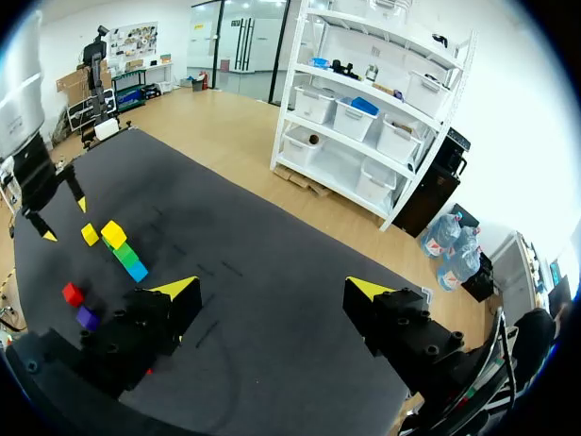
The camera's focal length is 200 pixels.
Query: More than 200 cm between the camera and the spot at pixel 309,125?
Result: no
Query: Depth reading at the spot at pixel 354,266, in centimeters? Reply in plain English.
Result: 38.9 cm, roughly.
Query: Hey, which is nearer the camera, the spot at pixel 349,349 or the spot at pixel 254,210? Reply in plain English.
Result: The spot at pixel 349,349, it seems.
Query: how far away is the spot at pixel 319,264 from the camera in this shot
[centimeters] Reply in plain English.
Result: The camera is 37.8 cm from the spot at pixel 319,264.
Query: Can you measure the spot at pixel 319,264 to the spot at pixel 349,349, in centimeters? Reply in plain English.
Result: It's about 17.5 cm.
